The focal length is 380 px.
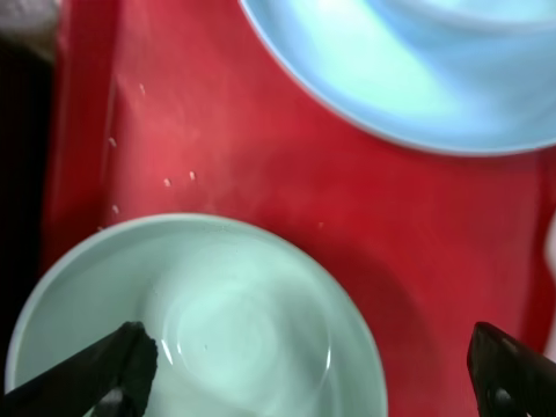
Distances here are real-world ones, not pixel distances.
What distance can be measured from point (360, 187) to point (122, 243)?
9.2 cm

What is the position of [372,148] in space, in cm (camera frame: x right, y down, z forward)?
(3.8, -2.4, 15.0)

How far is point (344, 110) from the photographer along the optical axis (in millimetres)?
133

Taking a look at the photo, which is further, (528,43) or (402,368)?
(402,368)

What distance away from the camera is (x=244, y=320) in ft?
0.532

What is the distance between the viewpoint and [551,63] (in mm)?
135

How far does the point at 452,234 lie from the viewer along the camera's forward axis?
0.148 metres

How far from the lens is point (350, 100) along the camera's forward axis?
14.1 centimetres

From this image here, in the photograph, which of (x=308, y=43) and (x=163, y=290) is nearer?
(x=308, y=43)

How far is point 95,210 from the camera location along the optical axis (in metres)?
0.166

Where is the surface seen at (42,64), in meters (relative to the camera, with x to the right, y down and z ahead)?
(-0.088, -0.054, 0.148)

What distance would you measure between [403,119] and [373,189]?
0.030 meters

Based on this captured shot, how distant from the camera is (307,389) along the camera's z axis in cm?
15.7

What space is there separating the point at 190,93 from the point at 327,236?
3.21 inches

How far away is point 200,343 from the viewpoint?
0.545ft

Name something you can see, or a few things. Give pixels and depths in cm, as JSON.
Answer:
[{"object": "pale green bowl", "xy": [209, 324], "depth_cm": 16.5}, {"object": "red tray", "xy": [289, 174], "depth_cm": 15.5}]
